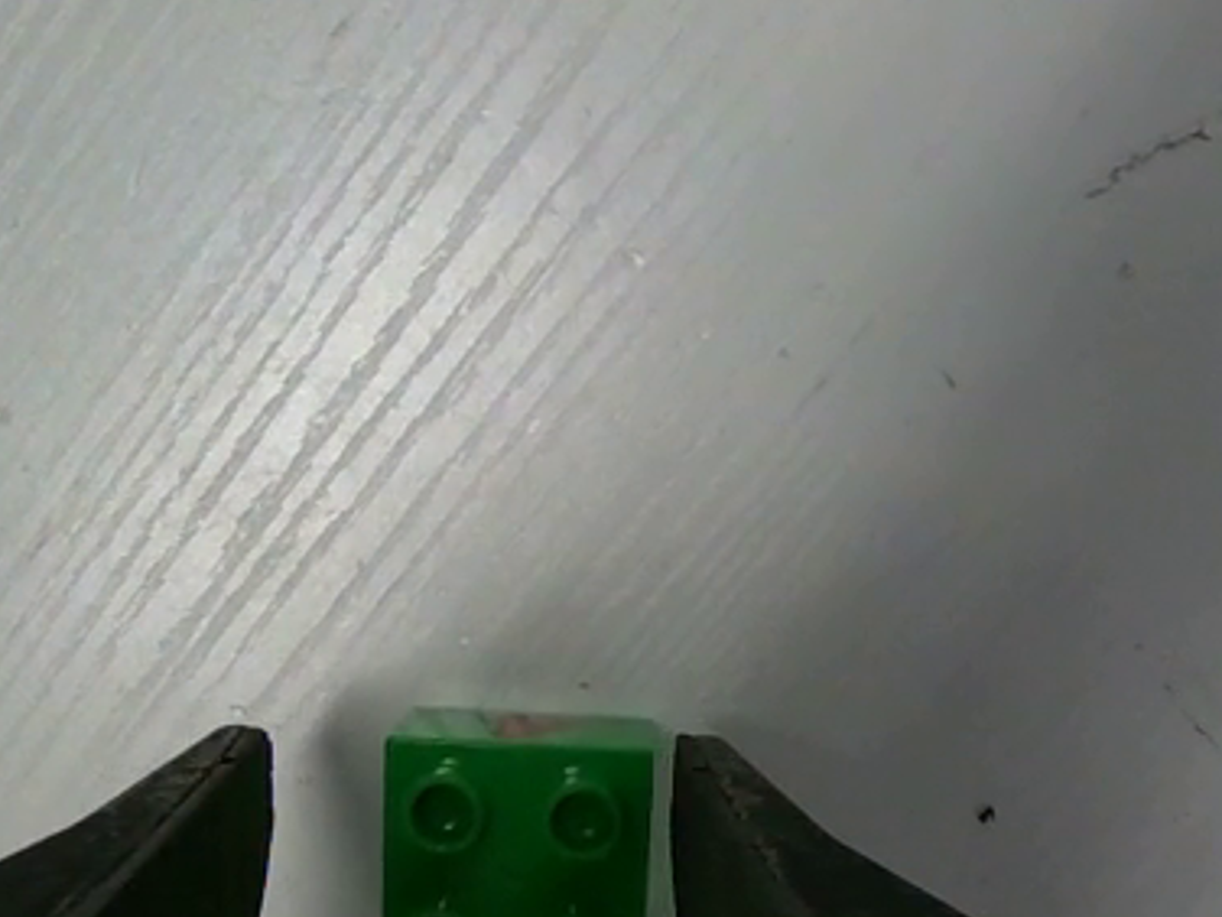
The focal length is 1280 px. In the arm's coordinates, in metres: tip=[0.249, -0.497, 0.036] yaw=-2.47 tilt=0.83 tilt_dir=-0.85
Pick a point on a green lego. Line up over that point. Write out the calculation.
Green lego: at (518, 814)
Going straight down, the gripper lands at: (466, 757)
Error right in the picture ~ 0.006 m
Error up in the picture ~ -0.005 m
Picture right, in the arm's axes = (cos(yaw), sin(yaw)) = (cos(-2.47), sin(-2.47)) = (-0.783, -0.622)
Picture up, in the arm's axes = (-sin(yaw), cos(yaw)) = (0.622, -0.783)
Move = error right * picture right + error up * picture up = 0.006 * (-0.783, -0.622) + (-0.005) * (0.622, -0.783) = (-0.008, 0.000) m
New position = tip + move = (0.249, -0.497) + (-0.008, 0.000) = (0.241, -0.497) m
Length of the move = sqrt((-0.008)**2 + 0.000**2) = 0.008 m
Lined up before the move (within 0.02 m)? 0.008 < 0.02, so yes
